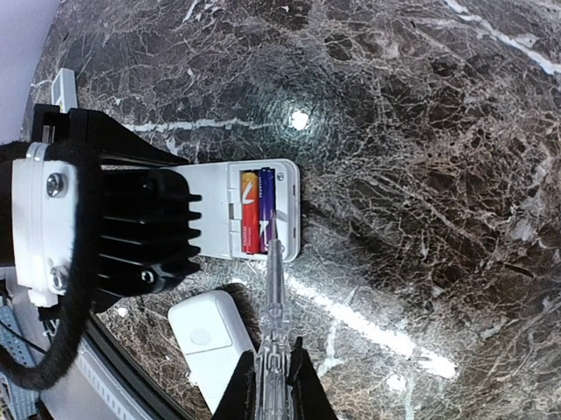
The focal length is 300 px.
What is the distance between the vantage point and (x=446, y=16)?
0.378ft

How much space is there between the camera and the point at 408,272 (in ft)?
0.437

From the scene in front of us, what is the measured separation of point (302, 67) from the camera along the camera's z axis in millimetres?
155

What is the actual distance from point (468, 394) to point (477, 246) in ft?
0.268

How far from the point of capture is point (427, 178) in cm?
12.8

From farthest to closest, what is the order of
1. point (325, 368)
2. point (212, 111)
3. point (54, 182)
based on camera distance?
1. point (212, 111)
2. point (325, 368)
3. point (54, 182)

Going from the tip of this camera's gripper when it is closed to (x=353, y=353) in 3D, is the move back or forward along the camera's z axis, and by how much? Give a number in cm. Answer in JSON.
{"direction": "forward", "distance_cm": 5.3}

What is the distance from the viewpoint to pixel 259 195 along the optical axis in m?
0.156

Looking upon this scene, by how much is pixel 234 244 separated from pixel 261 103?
8.3 cm

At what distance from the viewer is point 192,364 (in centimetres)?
18.0

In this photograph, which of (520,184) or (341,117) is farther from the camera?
(341,117)

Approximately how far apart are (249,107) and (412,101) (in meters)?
0.093

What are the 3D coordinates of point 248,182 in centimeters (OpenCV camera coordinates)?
(-1.2, -1.5, 15.7)

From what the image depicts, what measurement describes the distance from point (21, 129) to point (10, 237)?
1.644 ft

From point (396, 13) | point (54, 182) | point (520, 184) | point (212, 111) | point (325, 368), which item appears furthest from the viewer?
point (212, 111)

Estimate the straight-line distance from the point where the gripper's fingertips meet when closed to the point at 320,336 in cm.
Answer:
7.0

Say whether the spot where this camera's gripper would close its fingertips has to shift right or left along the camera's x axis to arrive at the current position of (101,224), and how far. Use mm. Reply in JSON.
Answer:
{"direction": "left", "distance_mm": 38}

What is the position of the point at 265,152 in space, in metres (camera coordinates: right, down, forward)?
(-0.004, -0.033, 0.168)

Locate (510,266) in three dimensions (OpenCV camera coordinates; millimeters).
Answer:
(112, 26, 109)

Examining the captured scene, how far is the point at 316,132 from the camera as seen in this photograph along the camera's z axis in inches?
6.04

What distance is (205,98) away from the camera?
7.40 inches

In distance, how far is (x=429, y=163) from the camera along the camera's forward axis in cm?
12.7

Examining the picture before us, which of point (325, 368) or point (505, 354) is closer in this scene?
point (505, 354)

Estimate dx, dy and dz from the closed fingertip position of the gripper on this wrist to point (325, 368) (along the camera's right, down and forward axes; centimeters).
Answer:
(3.0, 3.9, 6.1)

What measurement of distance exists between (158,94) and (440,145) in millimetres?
198

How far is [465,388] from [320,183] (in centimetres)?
13.8
